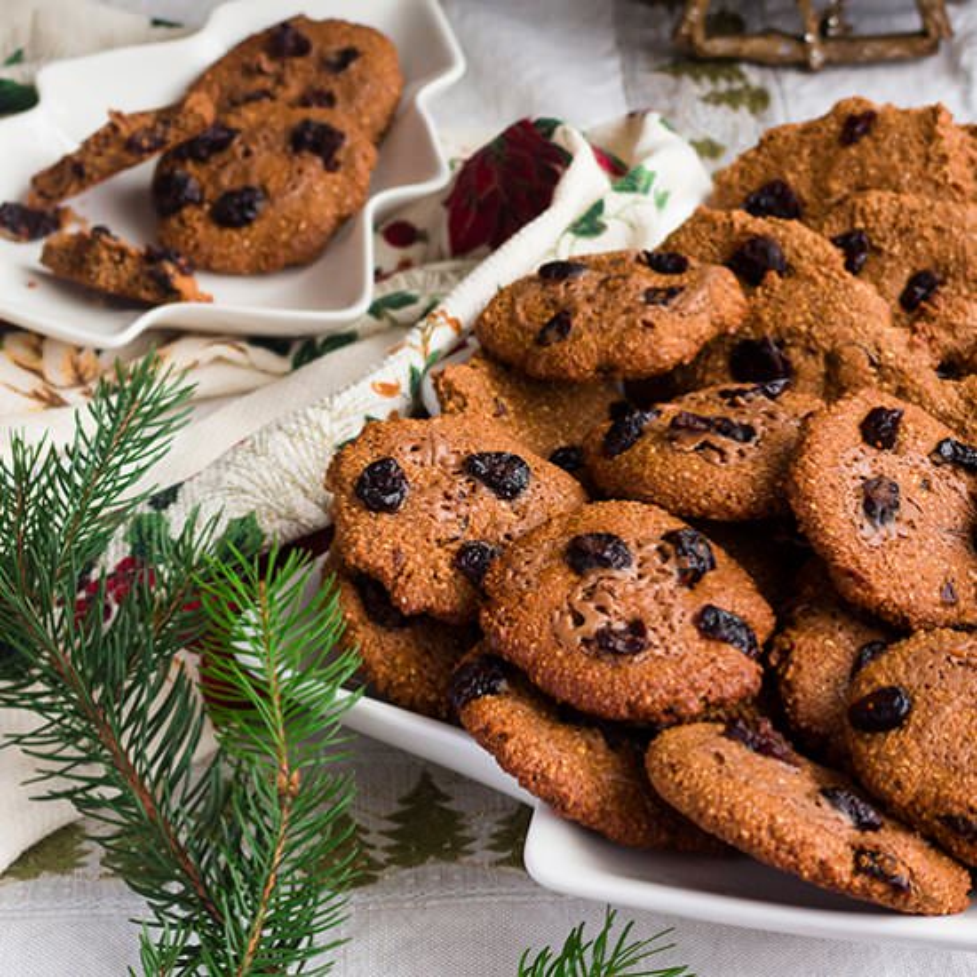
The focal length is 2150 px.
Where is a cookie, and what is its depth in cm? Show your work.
Pixel: (627, 615)
Opposite edges: (485, 579), (759, 651)
Apparent span = √((759 - 485)² + (651 - 579)²) = 283 px
Physical span ≈ 6.3 cm
Depth = focal length · physical span / apparent span = 2150 · 6.3 / 283 = 47.9 cm
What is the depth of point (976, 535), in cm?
50.1
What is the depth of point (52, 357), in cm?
63.9
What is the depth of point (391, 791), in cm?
54.8
